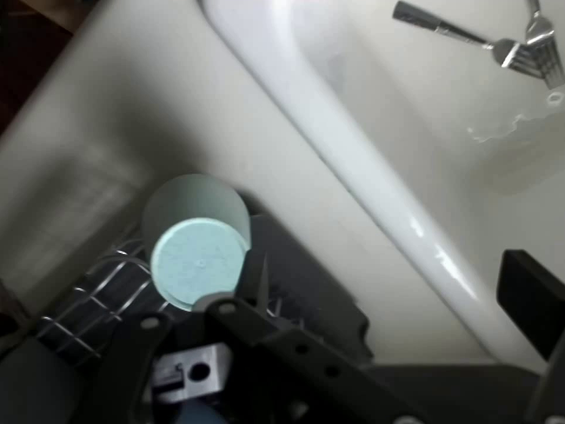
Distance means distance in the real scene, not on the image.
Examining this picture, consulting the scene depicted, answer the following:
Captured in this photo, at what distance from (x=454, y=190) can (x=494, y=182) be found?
0.095 metres

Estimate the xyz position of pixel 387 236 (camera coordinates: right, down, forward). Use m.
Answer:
(0.105, 0.024, 0.426)

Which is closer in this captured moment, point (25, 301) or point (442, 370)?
point (442, 370)

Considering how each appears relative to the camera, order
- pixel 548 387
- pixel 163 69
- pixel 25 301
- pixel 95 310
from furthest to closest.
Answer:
pixel 25 301 > pixel 95 310 > pixel 163 69 > pixel 548 387

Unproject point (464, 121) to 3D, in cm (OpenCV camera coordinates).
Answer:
(22.6, -11.3, 52.8)

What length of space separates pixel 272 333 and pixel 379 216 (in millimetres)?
325

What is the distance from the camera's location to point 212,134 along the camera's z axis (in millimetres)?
415

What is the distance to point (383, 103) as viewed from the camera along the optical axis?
0.454 metres

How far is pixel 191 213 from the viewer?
243 mm

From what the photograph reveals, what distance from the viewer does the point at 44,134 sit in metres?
0.461

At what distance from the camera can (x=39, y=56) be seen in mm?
1461

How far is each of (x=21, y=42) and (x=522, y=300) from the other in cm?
169.7

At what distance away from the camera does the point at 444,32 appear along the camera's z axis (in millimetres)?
489

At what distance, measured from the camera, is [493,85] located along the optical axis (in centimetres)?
50.6

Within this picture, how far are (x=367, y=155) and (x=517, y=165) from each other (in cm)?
27.2

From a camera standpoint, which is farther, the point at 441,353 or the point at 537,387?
the point at 441,353

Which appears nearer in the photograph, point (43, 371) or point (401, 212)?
point (401, 212)

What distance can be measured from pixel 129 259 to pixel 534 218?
1.499 feet

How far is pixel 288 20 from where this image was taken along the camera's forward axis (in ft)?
1.106

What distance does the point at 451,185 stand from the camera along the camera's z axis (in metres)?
0.489

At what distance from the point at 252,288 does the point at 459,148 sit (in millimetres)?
483

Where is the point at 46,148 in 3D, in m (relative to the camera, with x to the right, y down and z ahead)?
(-0.249, -0.067, 0.471)

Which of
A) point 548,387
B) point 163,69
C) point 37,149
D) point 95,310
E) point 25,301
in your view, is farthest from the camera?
point 25,301
